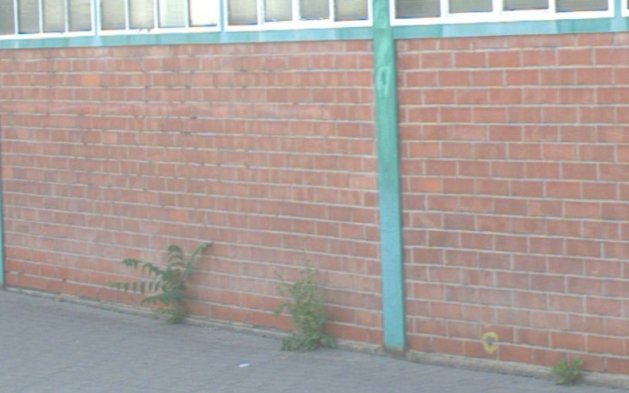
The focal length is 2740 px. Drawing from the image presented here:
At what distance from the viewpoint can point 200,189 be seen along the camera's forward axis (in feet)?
49.3

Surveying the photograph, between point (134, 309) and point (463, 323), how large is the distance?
3.57m

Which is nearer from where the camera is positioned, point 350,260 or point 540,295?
point 540,295

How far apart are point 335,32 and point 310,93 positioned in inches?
18.3

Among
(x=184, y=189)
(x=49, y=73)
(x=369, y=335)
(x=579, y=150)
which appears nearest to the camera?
(x=579, y=150)

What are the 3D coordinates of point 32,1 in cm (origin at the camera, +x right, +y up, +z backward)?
(-173, 119, -1682)

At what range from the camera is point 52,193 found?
55.5 feet

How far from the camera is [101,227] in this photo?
16.3 metres

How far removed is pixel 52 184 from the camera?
16.9 meters

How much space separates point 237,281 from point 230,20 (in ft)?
7.00

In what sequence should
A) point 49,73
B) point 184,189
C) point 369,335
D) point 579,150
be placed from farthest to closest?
point 49,73 → point 184,189 → point 369,335 → point 579,150

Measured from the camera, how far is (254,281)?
14.5 metres

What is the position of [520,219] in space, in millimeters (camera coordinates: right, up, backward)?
(924, -104, -12286)

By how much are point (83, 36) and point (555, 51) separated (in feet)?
16.2

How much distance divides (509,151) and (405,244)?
918 millimetres

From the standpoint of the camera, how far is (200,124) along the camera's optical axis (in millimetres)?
14990

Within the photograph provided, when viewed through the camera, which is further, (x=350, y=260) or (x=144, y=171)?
(x=144, y=171)

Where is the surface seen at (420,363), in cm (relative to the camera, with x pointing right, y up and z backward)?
(50, -79, -1299)

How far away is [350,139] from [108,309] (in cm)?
302

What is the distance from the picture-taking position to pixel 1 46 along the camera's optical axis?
17541 mm

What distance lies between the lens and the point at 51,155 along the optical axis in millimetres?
16863

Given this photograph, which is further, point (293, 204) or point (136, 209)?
point (136, 209)

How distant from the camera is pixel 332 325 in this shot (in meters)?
13.6
